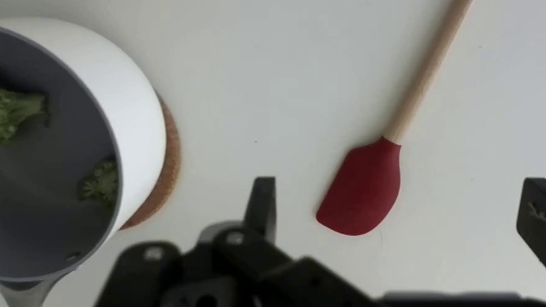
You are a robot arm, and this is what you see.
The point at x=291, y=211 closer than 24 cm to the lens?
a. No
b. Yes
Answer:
a
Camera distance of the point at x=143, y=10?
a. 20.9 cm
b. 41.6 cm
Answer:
b
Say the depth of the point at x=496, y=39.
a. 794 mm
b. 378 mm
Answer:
b
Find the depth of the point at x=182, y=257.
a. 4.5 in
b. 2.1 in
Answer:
a
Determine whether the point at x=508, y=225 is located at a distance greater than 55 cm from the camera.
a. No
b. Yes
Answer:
a
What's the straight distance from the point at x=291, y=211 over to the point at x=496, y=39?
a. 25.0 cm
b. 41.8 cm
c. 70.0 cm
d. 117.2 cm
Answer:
a
